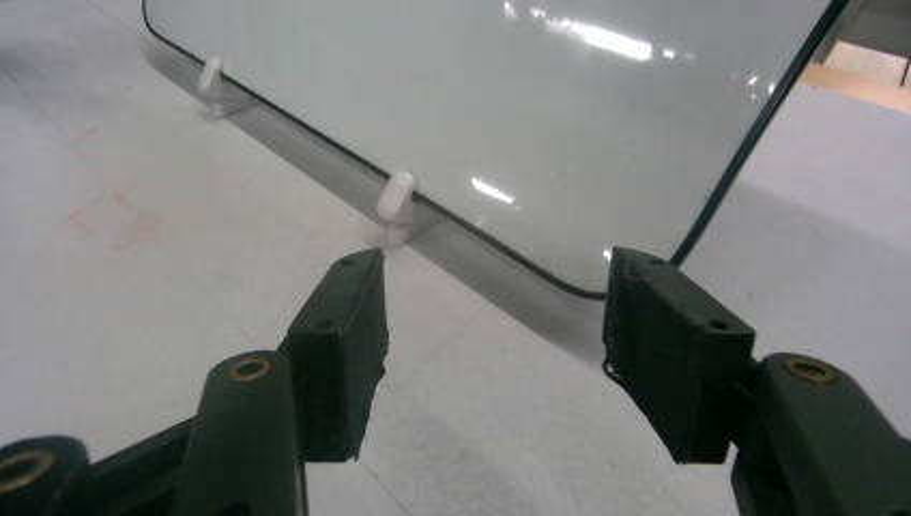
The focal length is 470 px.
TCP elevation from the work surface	74 mm
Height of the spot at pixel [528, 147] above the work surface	58 mm
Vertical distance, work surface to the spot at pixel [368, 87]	52 mm
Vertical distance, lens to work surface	161 mm
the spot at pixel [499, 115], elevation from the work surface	62 mm
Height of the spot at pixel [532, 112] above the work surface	67 mm
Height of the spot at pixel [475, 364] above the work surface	0 mm
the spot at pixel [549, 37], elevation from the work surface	88 mm
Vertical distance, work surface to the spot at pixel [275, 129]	0 mm
